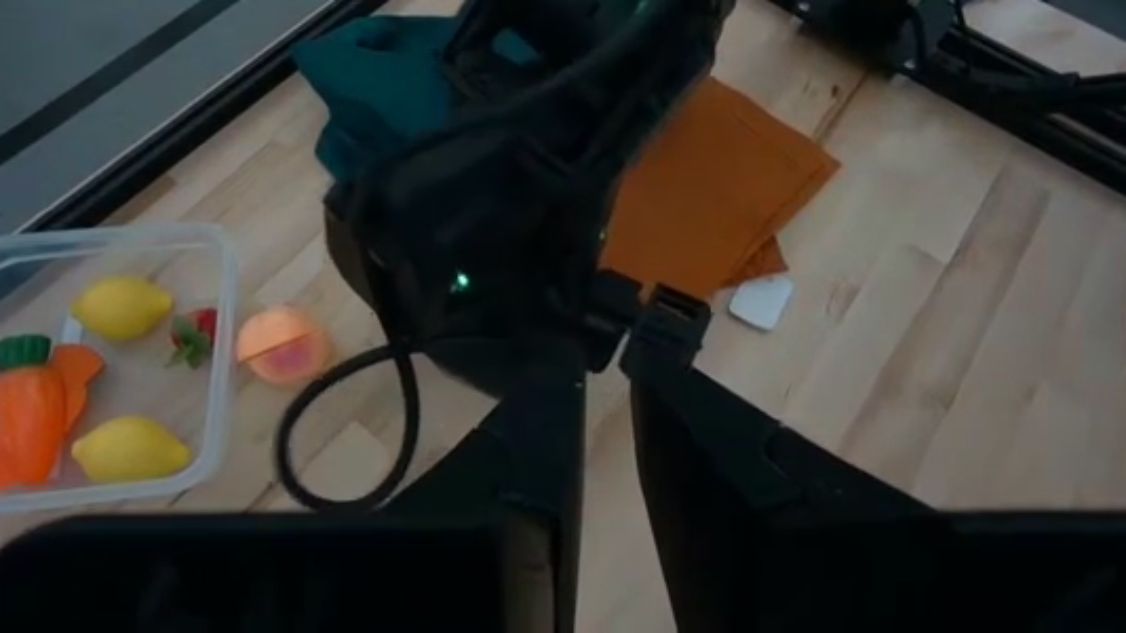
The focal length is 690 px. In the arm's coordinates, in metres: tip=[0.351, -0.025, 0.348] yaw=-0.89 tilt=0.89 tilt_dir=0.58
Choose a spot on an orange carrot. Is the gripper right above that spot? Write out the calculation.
Orange carrot: at (28, 416)
Spot straight below the gripper: (492, 591)
Gap right in the image ≈ -0.287 m
Gap up in the image ≈ 0.089 m
Image right, in the arm's axes = (cos(yaw), sin(yaw)) = (cos(-0.89), sin(-0.89)) = (0.629, -0.777)
Image up, in the arm's axes = (-sin(yaw), cos(yaw)) = (0.777, 0.629)
Move = gap right * image right + gap up * image up = -0.287 * (0.629, -0.777) + 0.089 * (0.777, 0.629) = (-0.111, 0.279) m
New position = tip + move = (0.351, -0.025) + (-0.111, 0.279) = (0.240, 0.254) m
Length of the move = sqrt((-0.111)^2 + 0.279^2) = 0.300 m
Lined up (within 0.02 m)? 0.300 >= 0.02, so no
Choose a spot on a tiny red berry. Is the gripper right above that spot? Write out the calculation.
Tiny red berry: at (195, 336)
Spot straight below the gripper: (492, 591)
Gap right in the image ≈ -0.210 m
Gap up in the image ≈ 0.152 m
Image right, in the arm's axes = (cos(yaw), sin(yaw)) = (cos(-0.89), sin(-0.89)) = (0.629, -0.777)
Image up, in the arm's axes = (-sin(yaw), cos(yaw)) = (0.777, 0.629)
Move = gap right * image right + gap up * image up = -0.210 * (0.629, -0.777) + 0.152 * (0.777, 0.629) = (-0.014, 0.259) m
New position = tip + move = (0.351, -0.025) + (-0.014, 0.259) = (0.337, 0.234) m
Length of the move = sqrt((-0.014)^2 + 0.259^2) = 0.259 m
Lined up (within 0.02 m)? 0.259 >= 0.02, so no
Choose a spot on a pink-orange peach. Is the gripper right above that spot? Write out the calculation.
Pink-orange peach: at (281, 342)
Spot straight below the gripper: (492, 591)
Gap right in the image ≈ -0.143 m
Gap up in the image ≈ 0.138 m
Image right, in the arm's axes = (cos(yaw), sin(yaw)) = (cos(-0.89), sin(-0.89)) = (0.629, -0.777)
Image up, in the arm's axes = (-sin(yaw), cos(yaw)) = (0.777, 0.629)
Move = gap right * image right + gap up * image up = -0.143 * (0.629, -0.777) + 0.138 * (0.777, 0.629) = (0.017, 0.198) m
New position = tip + move = (0.351, -0.025) + (0.017, 0.198) = (0.368, 0.173) m
Length of the move = sqrt(0.017^2 + 0.198^2) = 0.199 m
Lined up (within 0.02 m)? 0.199 >= 0.02, so no
